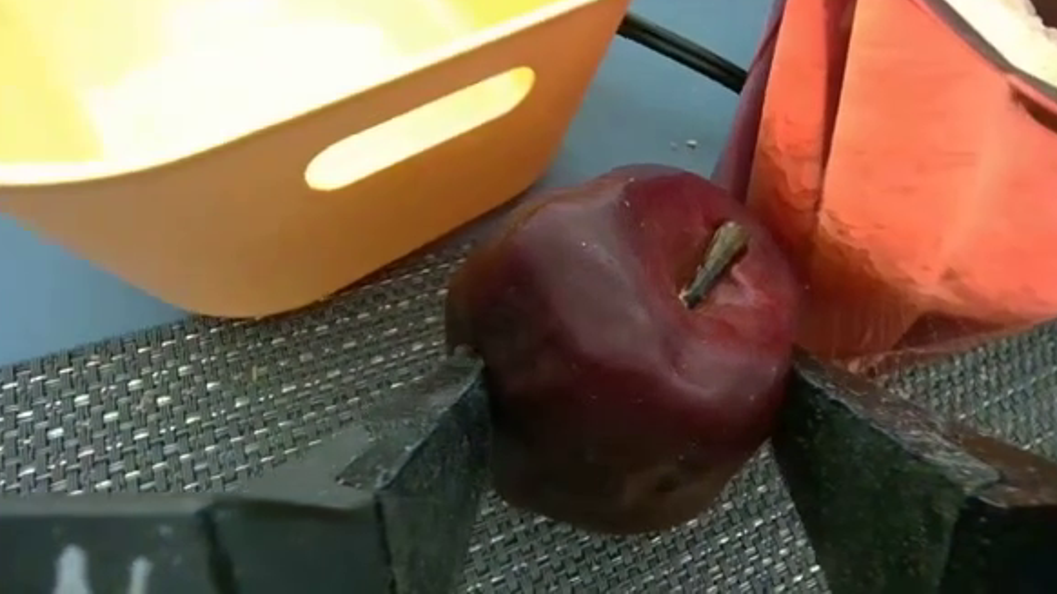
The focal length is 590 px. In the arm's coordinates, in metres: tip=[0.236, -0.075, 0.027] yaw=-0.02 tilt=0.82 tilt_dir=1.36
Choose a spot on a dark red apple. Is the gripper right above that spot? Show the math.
Dark red apple: pixel (622, 367)
Going straight down, the gripper lands at: (627, 375)
Error right in the image ≈ -0.008 m
Error up in the image ≈ -0.006 m
Image right, in the arm's axes = (cos(yaw), sin(yaw)) = (cos(-0.02), sin(-0.02)) = (1.000, -0.020)
Image up, in the arm's axes = (-sin(yaw), cos(yaw)) = (0.020, 1.000)
Move = error right × image right + error up × image up = -0.008 × (1.000, -0.020) + (-0.006) × (0.020, 1.000) = (-0.008, -0.006) m
New position = tip + move = (0.236, -0.075) + (-0.008, -0.006) = (0.228, -0.081) m
Length of the move = √((-0.008)² + (-0.006)²) = 0.010 m
Lined up (within 0.02 m)? 0.010 < 0.02, so yes
